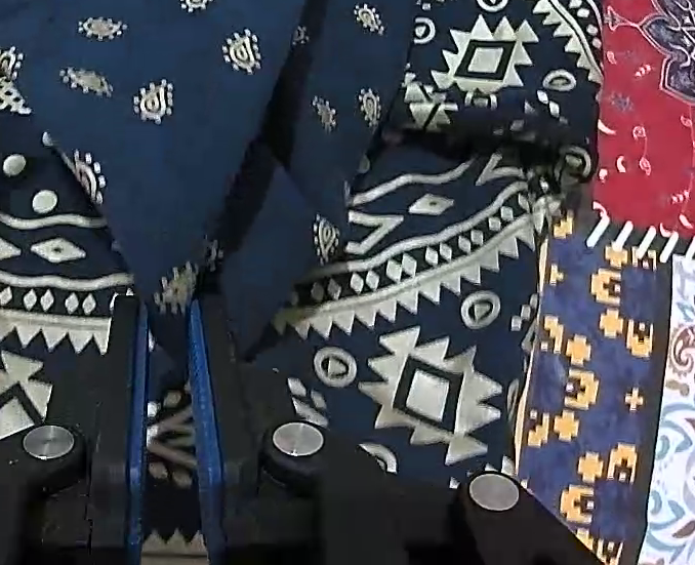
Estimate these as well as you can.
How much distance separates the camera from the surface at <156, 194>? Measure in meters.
0.128

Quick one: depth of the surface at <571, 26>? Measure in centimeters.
19.5

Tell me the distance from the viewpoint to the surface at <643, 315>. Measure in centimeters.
20.2

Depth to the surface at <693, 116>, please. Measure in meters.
0.237

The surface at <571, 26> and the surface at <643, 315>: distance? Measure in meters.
0.099

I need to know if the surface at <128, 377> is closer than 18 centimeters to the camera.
Yes

